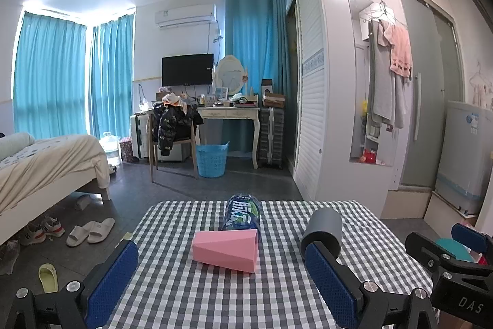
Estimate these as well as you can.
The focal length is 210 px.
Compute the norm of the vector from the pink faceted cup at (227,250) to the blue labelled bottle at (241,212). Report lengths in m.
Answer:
0.086
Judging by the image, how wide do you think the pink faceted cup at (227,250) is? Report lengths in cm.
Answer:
5.8
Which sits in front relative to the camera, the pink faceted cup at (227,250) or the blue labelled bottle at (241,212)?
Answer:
pink faceted cup
